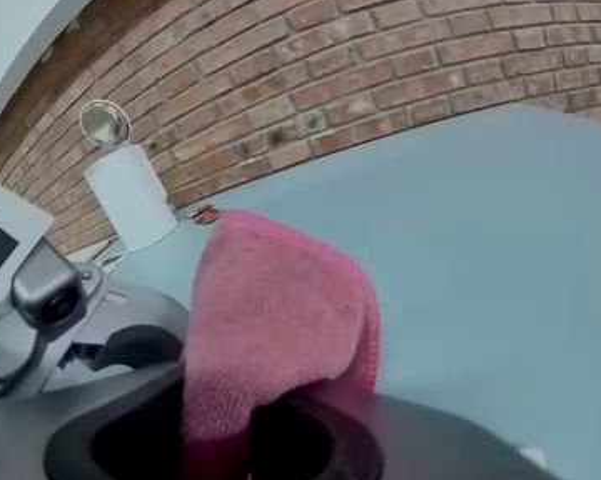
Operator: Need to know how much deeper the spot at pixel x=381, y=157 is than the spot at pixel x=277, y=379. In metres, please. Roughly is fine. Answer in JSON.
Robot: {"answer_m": 0.41}
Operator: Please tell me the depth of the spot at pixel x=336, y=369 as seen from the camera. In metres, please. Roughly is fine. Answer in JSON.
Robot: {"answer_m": 0.09}
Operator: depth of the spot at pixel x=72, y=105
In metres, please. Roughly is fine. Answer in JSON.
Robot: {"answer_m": 0.52}
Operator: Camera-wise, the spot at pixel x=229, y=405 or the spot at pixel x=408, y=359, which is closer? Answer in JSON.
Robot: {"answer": "spot at pixel x=229, y=405"}
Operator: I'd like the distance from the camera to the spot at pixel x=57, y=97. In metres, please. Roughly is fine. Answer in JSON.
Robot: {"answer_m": 0.49}
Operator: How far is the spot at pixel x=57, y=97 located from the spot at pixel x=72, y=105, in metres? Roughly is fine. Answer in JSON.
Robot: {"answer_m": 0.08}
